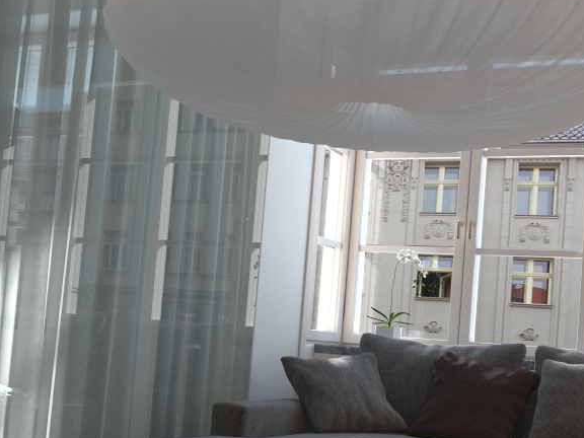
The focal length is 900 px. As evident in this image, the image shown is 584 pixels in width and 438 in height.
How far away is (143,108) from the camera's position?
352 centimetres

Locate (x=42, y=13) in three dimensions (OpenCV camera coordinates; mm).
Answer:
(-805, -660, 3068)

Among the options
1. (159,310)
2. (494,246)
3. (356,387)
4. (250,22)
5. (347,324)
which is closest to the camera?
(250,22)

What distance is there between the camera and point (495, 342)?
6094 cm

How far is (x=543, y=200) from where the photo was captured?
2389 inches

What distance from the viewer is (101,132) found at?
3.31 m

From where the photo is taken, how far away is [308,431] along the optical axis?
3.92m

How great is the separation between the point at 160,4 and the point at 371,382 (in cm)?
234

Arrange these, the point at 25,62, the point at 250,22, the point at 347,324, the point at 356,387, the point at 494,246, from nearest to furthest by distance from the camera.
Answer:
the point at 250,22, the point at 25,62, the point at 356,387, the point at 347,324, the point at 494,246

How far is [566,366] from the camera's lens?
3.71 m

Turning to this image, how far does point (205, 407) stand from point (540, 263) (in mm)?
58927

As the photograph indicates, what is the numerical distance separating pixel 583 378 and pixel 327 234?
1406 inches

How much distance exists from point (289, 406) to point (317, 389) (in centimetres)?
15

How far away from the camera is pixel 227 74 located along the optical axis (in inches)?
89.7

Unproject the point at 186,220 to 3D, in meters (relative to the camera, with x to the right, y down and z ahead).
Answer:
(-0.43, 0.01, 3.75)

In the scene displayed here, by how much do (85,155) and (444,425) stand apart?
1813mm

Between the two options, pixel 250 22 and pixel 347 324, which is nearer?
pixel 250 22

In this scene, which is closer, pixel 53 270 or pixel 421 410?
pixel 53 270

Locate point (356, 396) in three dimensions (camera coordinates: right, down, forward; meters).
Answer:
(0.28, 0.78, 3.87)

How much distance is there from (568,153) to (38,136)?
2734 mm

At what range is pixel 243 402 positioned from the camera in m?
3.58

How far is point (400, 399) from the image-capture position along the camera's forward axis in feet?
13.2

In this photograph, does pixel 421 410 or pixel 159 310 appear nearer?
pixel 159 310
